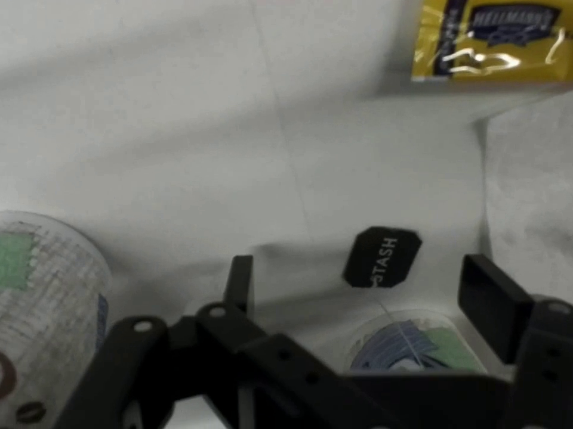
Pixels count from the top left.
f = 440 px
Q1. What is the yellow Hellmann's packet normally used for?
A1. It holds a single serving of a condiment to put on food.

Q2. Camera distance of point (62,278)? Measure in inches.
A2. around 5.6 inches

Q3. Give the 3D distance separating point (393,226) and the black cut-cornered STASH tag at pixel (382,259). Measure in inches.
A3. around 0.7 inches

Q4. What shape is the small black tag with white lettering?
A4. It is roughly a rectangle with its corners cut off.

Q5. At what distance from the camera does the black cut-cornered STASH tag at pixel (382,259) appear? Measure in inches.
A5. around 7.4 inches

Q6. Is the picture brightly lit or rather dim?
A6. It is rather dim, with soft shadows across the pale surface.

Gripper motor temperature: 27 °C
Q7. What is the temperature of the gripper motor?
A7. 27 °C

